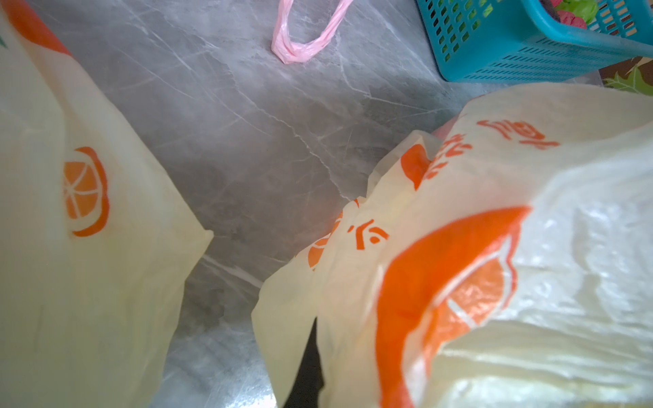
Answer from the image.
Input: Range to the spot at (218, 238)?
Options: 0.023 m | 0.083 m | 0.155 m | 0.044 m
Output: 0.155 m
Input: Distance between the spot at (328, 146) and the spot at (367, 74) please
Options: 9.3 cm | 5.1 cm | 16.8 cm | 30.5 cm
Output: 9.3 cm
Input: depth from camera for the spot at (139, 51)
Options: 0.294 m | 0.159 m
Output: 0.159 m
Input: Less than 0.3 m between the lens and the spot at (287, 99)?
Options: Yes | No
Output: Yes
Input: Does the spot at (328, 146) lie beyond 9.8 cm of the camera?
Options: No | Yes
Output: Yes
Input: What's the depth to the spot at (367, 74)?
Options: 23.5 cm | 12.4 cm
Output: 23.5 cm
